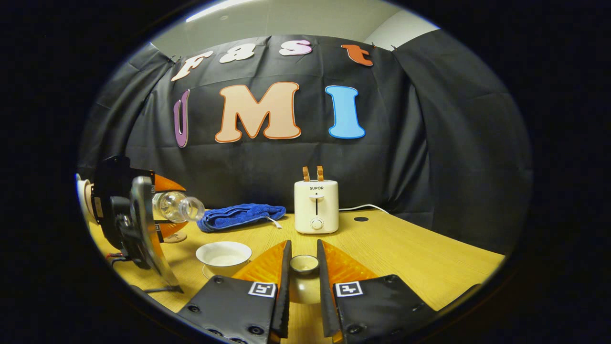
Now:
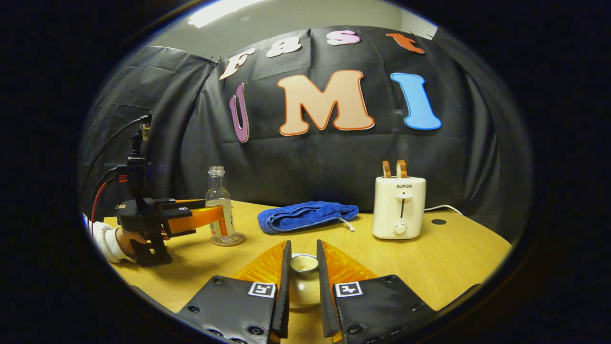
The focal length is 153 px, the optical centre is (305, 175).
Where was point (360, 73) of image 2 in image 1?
[296, 85]
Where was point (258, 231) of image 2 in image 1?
[196, 229]
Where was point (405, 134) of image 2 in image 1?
[328, 143]
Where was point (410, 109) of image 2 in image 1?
[336, 120]
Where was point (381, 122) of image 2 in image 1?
[307, 131]
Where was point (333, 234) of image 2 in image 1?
[262, 231]
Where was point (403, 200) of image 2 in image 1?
[316, 200]
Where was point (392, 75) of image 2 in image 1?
[327, 88]
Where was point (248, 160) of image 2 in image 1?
[186, 164]
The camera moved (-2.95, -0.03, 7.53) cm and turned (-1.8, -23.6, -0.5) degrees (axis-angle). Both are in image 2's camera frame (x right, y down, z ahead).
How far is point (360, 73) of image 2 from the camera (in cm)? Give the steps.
In image 1: (296, 85)
Lens distortion: too large to triangulate
Depth by eye ≈ 52.7 cm
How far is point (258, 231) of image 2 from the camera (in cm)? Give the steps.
In image 1: (196, 229)
Lens distortion: too large to triangulate
Depth by eye ≈ 41.9 cm
